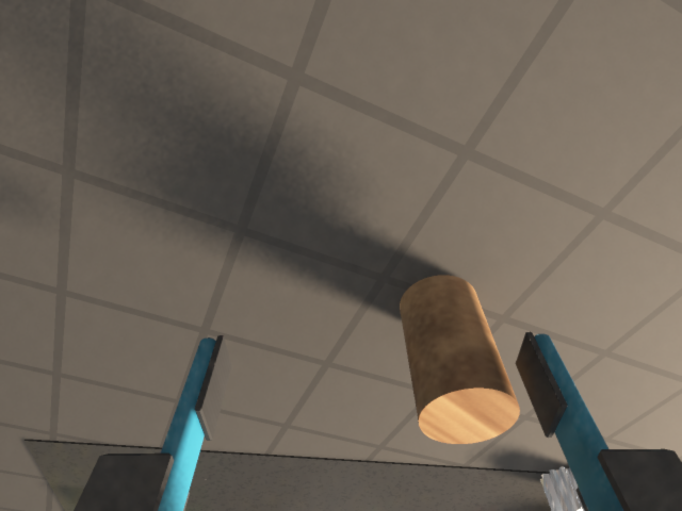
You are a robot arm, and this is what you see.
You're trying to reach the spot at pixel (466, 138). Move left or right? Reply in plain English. Right, as far as I can tell.
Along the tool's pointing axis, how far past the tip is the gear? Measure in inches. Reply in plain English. Around 0.9 in forward.
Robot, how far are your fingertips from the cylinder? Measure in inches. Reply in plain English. I estimate 0.9 in.
